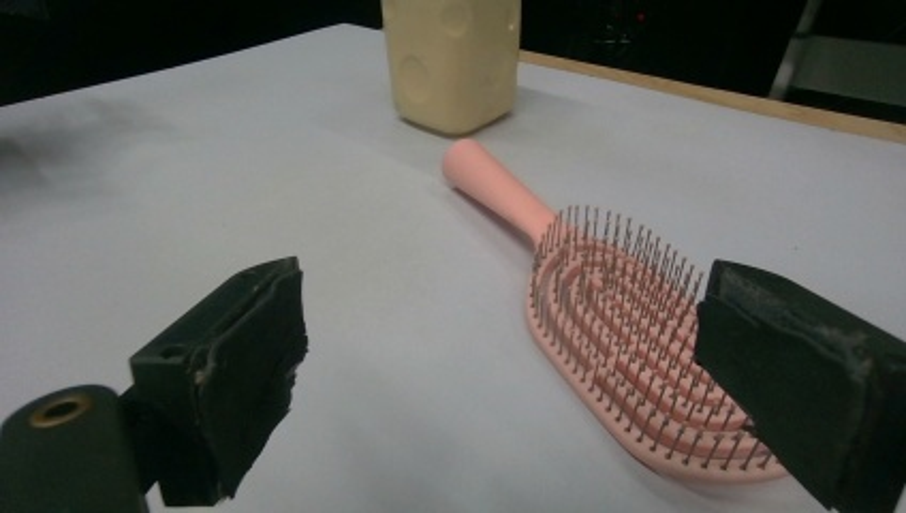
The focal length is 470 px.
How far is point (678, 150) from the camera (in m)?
0.328
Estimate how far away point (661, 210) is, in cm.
27.1
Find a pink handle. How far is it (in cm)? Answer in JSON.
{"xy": [477, 174], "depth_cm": 26.5}
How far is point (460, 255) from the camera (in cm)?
24.5
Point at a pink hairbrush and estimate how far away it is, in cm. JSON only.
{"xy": [612, 283], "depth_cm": 20.4}
